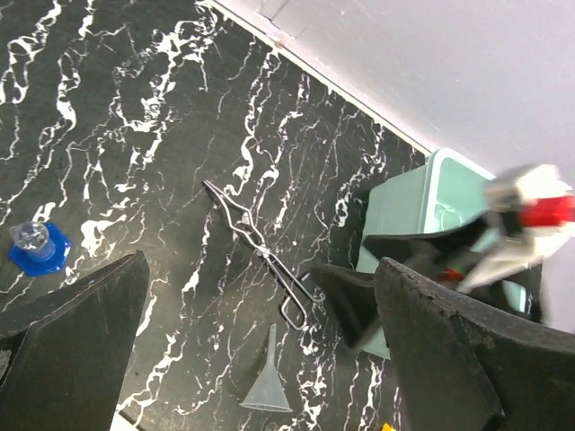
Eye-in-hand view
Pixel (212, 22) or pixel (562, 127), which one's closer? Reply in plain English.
Of pixel (562, 127) and pixel (212, 22), the shallower in depth is pixel (212, 22).
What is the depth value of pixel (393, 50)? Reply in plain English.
The depth of pixel (393, 50) is 559 millimetres.
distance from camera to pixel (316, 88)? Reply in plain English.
Relative to the camera, pixel (316, 88) sits at a depth of 603 millimetres.
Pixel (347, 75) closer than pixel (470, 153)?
Yes.
